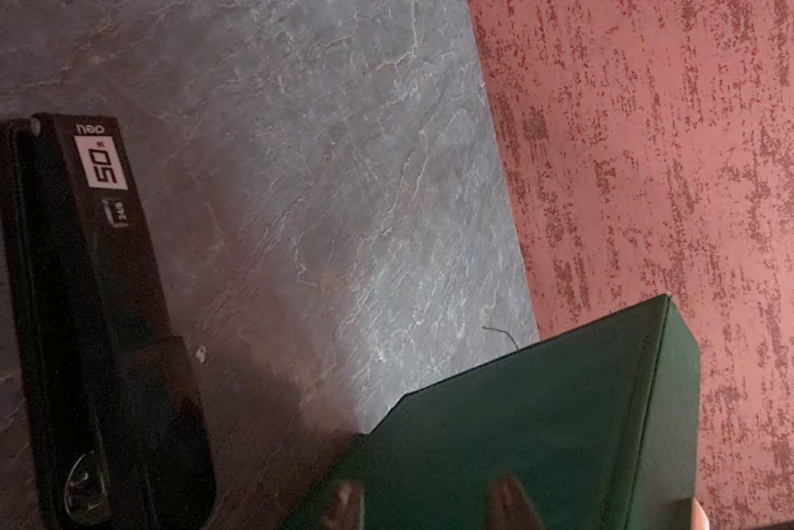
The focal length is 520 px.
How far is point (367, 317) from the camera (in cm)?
37.4
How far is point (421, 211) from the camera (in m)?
0.457
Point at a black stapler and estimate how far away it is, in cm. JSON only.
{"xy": [119, 439], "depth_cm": 17.1}
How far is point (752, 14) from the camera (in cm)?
53.3
